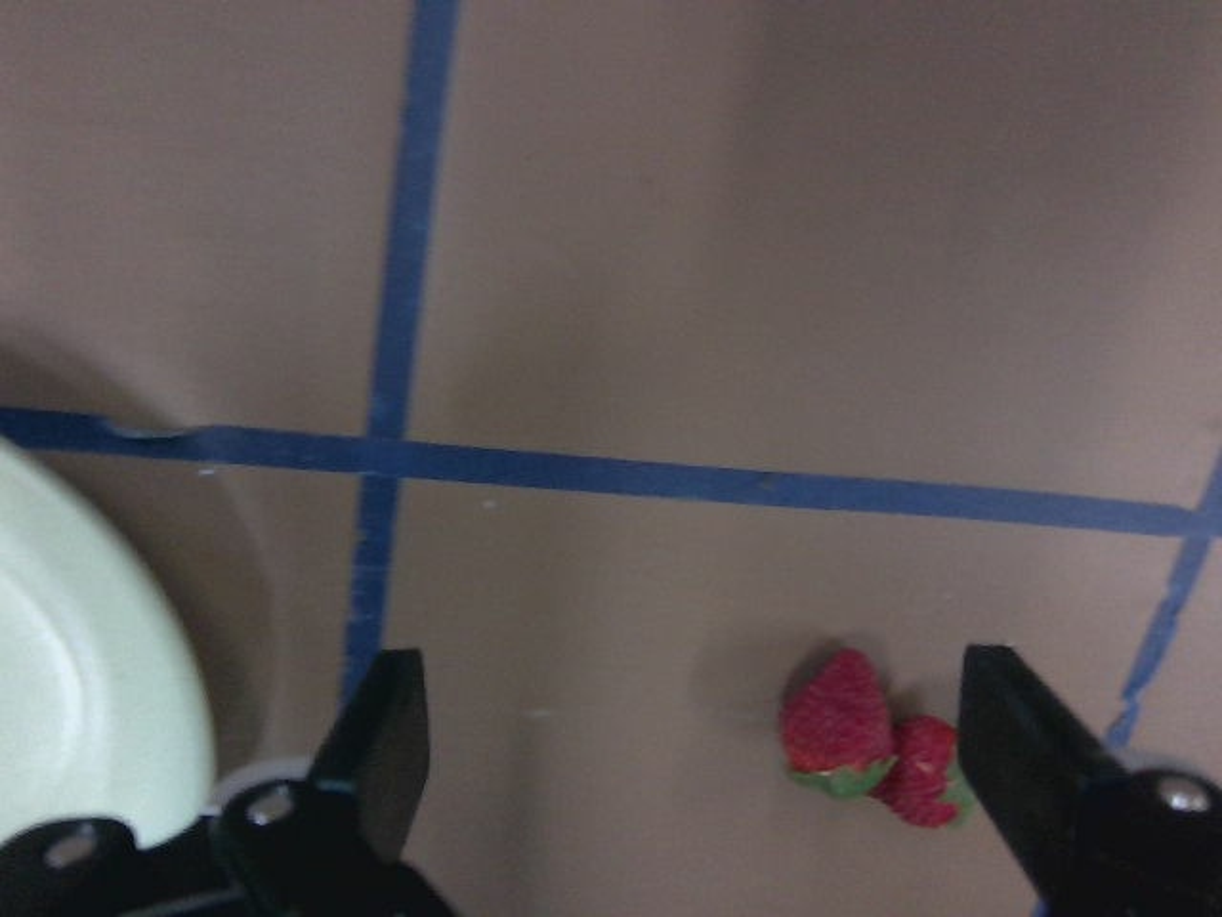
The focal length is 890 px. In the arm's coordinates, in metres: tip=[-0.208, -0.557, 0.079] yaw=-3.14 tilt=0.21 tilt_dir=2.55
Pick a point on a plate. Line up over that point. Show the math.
Plate: at (104, 705)
Spot straight below the gripper: (622, 506)
Error right in the picture: about -0.133 m
Error up in the picture: about -0.040 m
Picture right, in the arm's axes = (cos(yaw), sin(yaw)) = (cos(-3.14), sin(-3.14)) = (-1.000, -0.002)
Picture up, in the arm's axes = (-sin(yaw), cos(yaw)) = (0.002, -1.000)
Move = error right * picture right + error up * picture up = -0.133 * (-1.000, -0.002) + (-0.040) * (0.002, -1.000) = (0.133, 0.040) m
New position = tip + move = (-0.208, -0.557) + (0.133, 0.040) = (-0.075, -0.517) m
Distance to move = sqrt(0.133^2 + 0.040^2) = 0.139 m
Lined up to begin with (within 0.02 m)? 0.139 >= 0.02, so no
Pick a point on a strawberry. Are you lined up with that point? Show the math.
Strawberry: at (837, 740)
Spot straight below the gripper: (622, 506)
Error right in the picture: about 0.053 m
Error up in the picture: about -0.063 m
Picture right, in the arm's axes = (cos(yaw), sin(yaw)) = (cos(-3.14), sin(-3.14)) = (-1.000, -0.002)
Picture up, in the arm's axes = (-sin(yaw), cos(yaw)) = (0.002, -1.000)
Move = error right * picture right + error up * picture up = 0.053 * (-1.000, -0.002) + (-0.063) * (0.002, -1.000) = (-0.053, 0.063) m
New position = tip + move = (-0.208, -0.557) + (-0.053, 0.063) = (-0.261, -0.494) m
Distance to move = sqrt((-0.053)^2 + 0.063^2) = 0.082 m
Lined up (within 0.02 m)? 0.082 >= 0.02, so no
